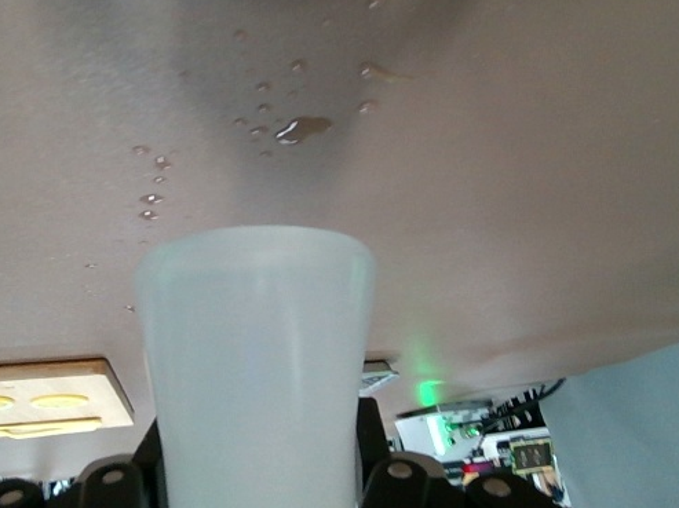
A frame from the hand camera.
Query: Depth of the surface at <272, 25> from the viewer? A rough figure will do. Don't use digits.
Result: One hundred seventy-nine millimetres
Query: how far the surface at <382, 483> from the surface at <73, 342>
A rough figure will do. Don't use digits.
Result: Four hundred twenty millimetres
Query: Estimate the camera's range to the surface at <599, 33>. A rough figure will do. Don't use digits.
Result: Two hundred ten millimetres
